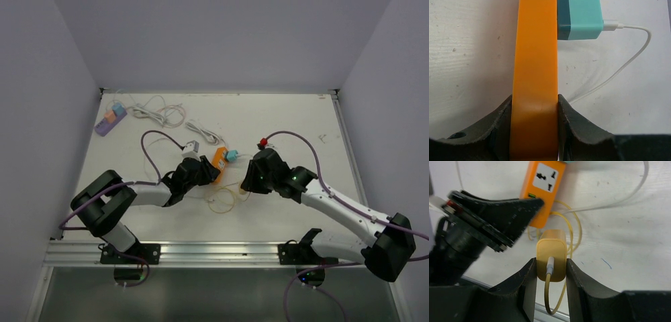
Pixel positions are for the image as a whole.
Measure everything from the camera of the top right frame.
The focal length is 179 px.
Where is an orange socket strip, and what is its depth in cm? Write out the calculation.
Location: (537, 25)
Edge pixels: (514, 65), (557, 65)
Apparent size = 557 - 514 = 43 px
Real size ≈ 3.1 cm
Distance from the camera = focal length · real size / apparent size = 179 · 3.1 / 43 = 12.9 cm
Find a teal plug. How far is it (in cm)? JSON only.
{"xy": [578, 17], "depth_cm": 17.0}
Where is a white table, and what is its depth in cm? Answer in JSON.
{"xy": [452, 39], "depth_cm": 15.3}
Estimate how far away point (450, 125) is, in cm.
14.8
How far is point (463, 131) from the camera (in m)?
0.08
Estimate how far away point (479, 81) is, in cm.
16.5
